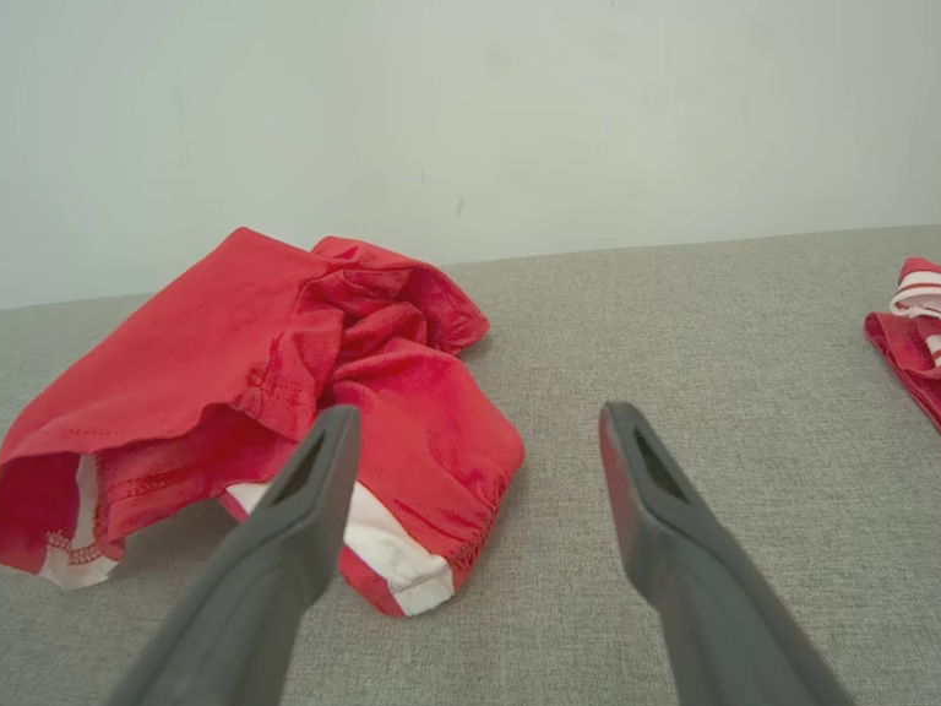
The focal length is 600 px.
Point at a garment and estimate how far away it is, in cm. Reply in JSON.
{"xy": [254, 397], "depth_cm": 20.3}
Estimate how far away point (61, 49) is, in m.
0.561
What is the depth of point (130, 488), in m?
0.198
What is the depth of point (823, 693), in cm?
6.0
